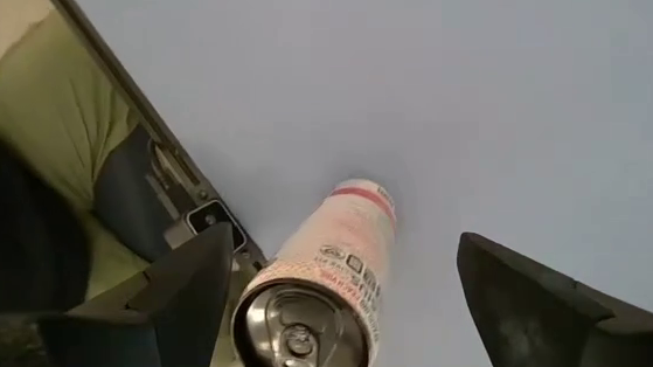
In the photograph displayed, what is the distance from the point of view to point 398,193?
0.824ft

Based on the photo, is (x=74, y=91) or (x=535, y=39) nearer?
(x=535, y=39)

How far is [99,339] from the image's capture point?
0.047 meters

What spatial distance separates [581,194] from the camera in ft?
0.731

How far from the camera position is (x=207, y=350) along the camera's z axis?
8.5 cm

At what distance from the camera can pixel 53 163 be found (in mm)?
514

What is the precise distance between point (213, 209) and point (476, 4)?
0.695 feet

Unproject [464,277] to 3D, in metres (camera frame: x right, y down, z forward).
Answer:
(0.037, 0.025, 0.103)

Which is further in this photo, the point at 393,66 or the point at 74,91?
the point at 74,91

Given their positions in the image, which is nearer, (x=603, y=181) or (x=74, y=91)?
(x=603, y=181)

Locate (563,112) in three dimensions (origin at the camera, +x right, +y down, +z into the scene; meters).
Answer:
(0.134, -0.040, 0.218)

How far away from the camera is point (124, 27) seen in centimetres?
29.3

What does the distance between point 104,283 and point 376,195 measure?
0.426 metres

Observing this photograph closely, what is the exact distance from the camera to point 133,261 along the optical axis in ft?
1.746

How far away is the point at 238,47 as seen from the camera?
10.73 inches

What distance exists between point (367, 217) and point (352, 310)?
7.5 centimetres

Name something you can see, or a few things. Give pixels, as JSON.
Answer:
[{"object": "pink band", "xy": [367, 194]}]

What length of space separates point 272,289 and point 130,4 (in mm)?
268
